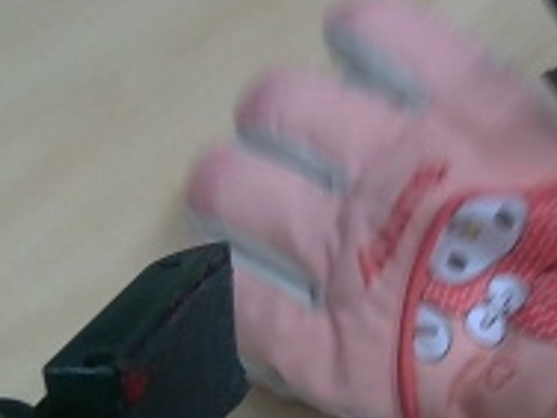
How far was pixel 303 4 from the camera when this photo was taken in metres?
0.327

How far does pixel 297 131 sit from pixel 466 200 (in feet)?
0.189

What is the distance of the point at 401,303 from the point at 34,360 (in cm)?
13.4

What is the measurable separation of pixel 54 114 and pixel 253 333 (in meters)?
0.166

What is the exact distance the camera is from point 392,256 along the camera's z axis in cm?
15.0

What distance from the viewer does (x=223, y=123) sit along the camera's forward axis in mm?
281

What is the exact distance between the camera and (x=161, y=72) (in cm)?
30.2

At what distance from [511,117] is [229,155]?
0.082 m

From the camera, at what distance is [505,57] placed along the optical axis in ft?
0.970

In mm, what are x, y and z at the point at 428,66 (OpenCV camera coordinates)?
(40, -38, 170)

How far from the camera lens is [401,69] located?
17.3 cm

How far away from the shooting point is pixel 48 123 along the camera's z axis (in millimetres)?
288

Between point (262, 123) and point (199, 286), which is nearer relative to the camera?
point (199, 286)

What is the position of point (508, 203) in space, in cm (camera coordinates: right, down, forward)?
(5.0, -0.2, 13.7)

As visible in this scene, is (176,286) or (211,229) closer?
(176,286)

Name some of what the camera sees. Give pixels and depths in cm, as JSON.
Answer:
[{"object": "pink glove", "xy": [508, 297], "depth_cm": 13.9}]

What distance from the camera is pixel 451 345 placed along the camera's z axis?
14.2 centimetres

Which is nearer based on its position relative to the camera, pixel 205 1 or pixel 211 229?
pixel 211 229
